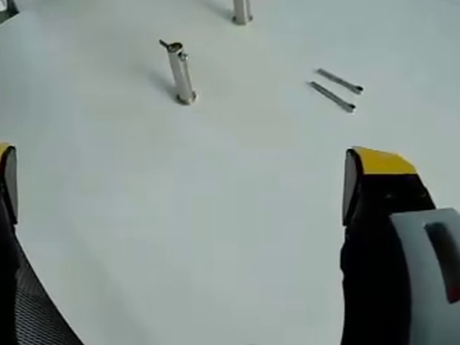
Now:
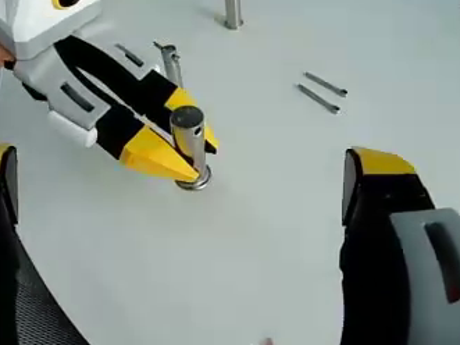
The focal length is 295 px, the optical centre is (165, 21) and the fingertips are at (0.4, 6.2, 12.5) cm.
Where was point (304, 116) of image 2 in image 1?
[316, 115]
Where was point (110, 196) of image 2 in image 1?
[113, 199]
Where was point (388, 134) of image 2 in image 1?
[403, 132]
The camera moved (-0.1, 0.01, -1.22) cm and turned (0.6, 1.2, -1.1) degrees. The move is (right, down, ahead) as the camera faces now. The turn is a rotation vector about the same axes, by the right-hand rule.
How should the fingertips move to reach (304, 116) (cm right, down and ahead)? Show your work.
Same point in image 1: (316, 115)
Lens distortion: too large to triangulate
Depth by eye ≈ 23.7 cm
Right of the camera ≈ 12.6 cm
Down from the camera ≈ 8.6 cm
Offset = (right, down, depth) − fingertips = (12.6, 8.6, 23.7) − (0.4, 6.2, 12.5) = (12.2, 2.4, 11.2) cm
Is that point where the fingertips would close? no
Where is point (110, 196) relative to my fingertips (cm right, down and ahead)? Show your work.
Same point in image 1: (113, 199)
Lens distortion: too large to triangulate
Depth by eye ≈ 20.4 cm
Right of the camera ≈ -4.4 cm
Down from the camera ≈ 14.0 cm
Offset = (right, down, depth) − fingertips = (-4.4, 14.0, 20.4) − (0.4, 6.2, 12.5) = (-4.8, 7.8, 7.9) cm
Is that point where the fingertips would close? no
